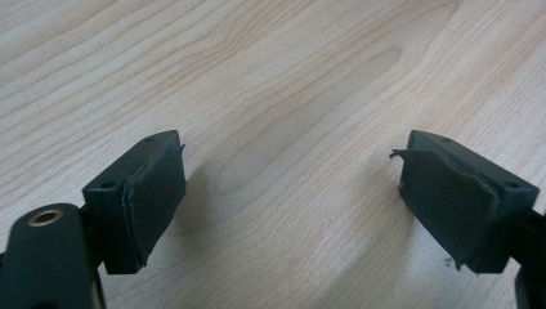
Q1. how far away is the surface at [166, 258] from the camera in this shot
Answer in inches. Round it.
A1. approximately 4 in

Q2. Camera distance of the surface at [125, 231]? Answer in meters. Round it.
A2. approximately 0.06 m

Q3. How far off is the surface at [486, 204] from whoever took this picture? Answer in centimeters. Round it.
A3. approximately 6 cm

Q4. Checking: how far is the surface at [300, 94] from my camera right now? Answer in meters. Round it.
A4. approximately 0.12 m

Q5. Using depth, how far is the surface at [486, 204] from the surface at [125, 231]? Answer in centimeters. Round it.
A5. approximately 8 cm

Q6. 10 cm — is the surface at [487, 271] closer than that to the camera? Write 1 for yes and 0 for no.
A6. 1

